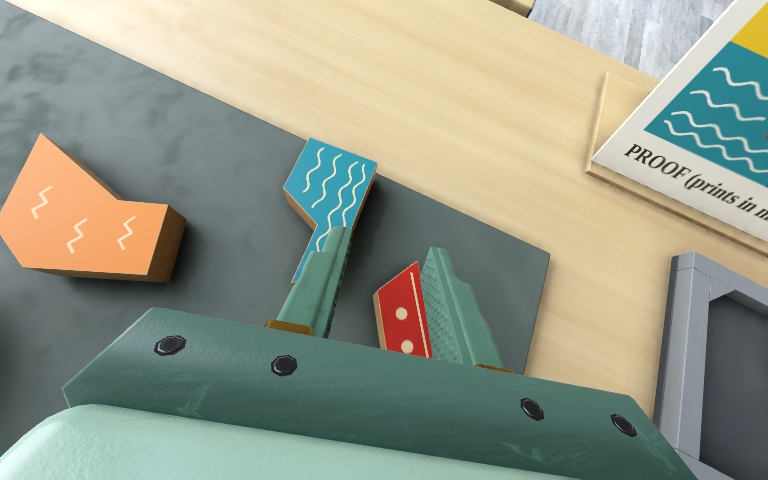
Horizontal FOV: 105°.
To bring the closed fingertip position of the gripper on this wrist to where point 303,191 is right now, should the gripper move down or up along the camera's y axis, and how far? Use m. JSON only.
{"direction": "up", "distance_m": 0.039}

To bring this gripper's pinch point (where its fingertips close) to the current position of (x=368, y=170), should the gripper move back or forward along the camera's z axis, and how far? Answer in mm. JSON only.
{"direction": "forward", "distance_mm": 52}

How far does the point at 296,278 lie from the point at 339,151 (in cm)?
9.3

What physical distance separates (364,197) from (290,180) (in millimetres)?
50

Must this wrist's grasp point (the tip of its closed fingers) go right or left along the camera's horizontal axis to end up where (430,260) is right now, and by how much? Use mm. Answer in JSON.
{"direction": "right", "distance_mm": 21}

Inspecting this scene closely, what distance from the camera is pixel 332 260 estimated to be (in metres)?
0.114

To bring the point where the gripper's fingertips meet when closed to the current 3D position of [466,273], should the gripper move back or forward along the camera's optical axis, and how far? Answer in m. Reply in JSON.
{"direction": "forward", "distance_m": 0.064}

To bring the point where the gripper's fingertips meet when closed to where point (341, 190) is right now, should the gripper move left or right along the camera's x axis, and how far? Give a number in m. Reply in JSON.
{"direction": "left", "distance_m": 0.030}

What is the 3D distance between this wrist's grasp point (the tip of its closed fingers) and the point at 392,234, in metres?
0.066

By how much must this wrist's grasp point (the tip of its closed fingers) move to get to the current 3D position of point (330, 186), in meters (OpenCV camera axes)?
(-0.038, -0.043, 0.044)

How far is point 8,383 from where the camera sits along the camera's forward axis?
0.157 meters

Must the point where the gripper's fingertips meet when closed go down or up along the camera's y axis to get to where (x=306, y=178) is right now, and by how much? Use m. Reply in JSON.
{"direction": "up", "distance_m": 0.048}

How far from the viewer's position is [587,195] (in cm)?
26.6

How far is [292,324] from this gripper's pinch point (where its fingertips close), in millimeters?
81

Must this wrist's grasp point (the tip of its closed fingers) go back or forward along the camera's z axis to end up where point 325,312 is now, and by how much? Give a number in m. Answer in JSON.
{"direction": "back", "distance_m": 0.063}

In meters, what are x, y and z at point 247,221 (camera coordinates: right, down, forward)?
(-0.095, -0.013, 0.204)

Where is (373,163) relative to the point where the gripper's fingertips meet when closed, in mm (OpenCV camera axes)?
(-9, -61, 54)

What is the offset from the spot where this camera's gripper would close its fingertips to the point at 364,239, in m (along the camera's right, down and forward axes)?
(-0.016, -0.008, 0.060)

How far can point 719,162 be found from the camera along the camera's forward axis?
0.802 ft

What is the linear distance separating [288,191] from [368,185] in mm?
53
